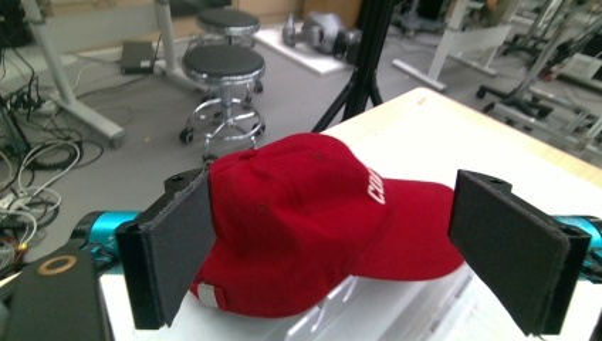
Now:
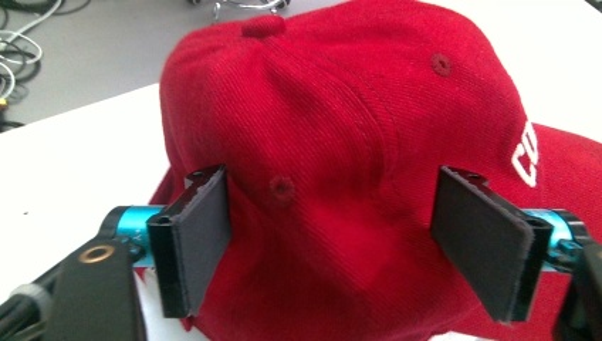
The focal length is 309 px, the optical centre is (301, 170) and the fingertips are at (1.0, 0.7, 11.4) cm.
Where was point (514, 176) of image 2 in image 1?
[371, 199]
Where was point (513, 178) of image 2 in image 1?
[371, 200]
